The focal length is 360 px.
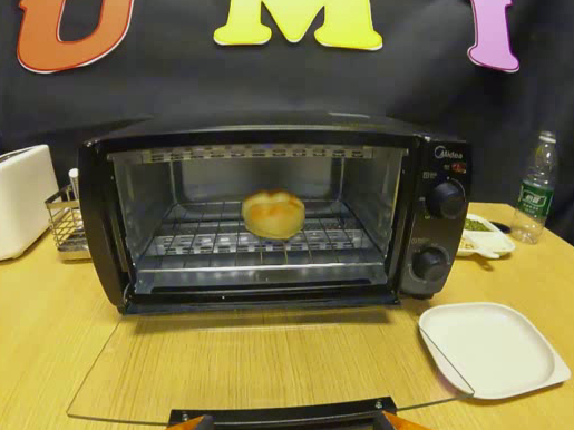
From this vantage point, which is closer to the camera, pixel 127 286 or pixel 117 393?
pixel 117 393

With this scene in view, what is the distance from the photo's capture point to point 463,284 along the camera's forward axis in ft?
1.226

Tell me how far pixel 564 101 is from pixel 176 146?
928 millimetres

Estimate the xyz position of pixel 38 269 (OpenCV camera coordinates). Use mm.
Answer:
(-341, 68, 396)

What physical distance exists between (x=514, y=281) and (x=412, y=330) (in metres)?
0.192

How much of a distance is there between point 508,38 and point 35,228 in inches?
41.63

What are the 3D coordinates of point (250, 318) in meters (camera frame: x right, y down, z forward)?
(-0.035, 0.109, 0.320)

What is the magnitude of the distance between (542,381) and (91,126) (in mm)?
782

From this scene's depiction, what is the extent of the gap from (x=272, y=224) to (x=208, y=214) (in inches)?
4.97

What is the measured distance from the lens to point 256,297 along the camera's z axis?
1.028 feet

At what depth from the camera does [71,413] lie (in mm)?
193

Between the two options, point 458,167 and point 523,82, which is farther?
point 523,82

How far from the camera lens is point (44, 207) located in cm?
49.3

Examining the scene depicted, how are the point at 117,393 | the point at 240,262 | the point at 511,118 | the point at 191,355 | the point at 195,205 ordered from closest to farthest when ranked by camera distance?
the point at 117,393, the point at 191,355, the point at 240,262, the point at 195,205, the point at 511,118

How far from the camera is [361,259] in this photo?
0.332 metres

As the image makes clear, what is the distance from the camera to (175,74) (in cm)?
59.0

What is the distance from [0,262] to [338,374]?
50.6cm

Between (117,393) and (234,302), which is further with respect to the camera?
(234,302)

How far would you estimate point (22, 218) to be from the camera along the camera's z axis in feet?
1.398

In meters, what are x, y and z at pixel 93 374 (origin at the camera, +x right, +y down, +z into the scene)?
(-0.165, 0.143, 0.236)

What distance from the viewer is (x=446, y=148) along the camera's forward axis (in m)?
0.267

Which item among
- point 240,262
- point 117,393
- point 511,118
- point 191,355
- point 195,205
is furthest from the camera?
point 511,118

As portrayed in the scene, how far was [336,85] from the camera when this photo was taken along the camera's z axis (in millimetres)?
643
